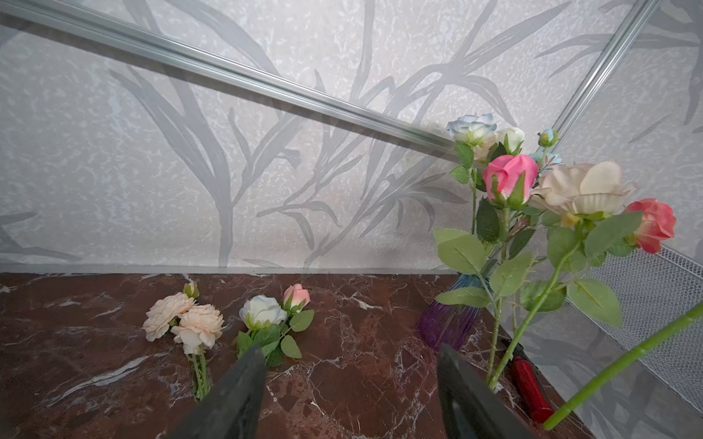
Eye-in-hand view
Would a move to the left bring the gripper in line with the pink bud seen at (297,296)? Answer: Yes
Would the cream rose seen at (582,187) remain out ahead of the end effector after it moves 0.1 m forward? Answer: Yes
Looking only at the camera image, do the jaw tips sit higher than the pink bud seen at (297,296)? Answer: No
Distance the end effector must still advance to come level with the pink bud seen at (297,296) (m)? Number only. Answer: 0.329
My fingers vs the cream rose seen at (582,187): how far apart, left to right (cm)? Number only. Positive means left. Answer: -24.5
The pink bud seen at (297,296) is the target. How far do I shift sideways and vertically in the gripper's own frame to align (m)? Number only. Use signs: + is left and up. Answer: 0.106, -0.276
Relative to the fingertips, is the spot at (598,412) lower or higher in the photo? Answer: Lower
